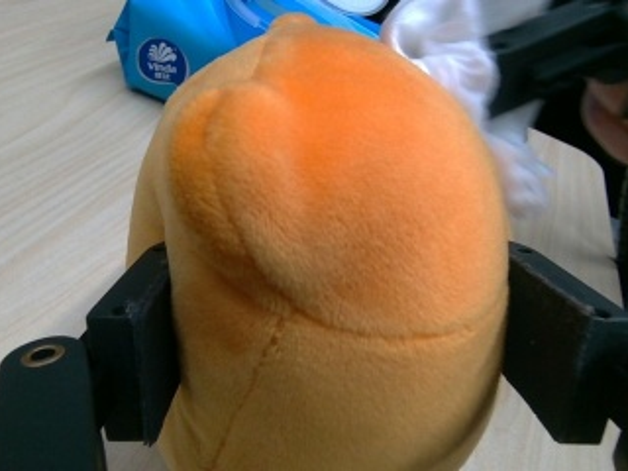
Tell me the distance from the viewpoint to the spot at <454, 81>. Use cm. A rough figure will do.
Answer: 10cm
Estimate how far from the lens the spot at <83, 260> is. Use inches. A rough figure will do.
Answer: 7in
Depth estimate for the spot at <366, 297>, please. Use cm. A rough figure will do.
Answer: 6cm
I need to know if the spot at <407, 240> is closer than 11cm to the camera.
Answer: Yes
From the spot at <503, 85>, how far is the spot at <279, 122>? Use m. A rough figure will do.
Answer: 0.08m
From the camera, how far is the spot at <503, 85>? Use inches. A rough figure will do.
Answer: 4in
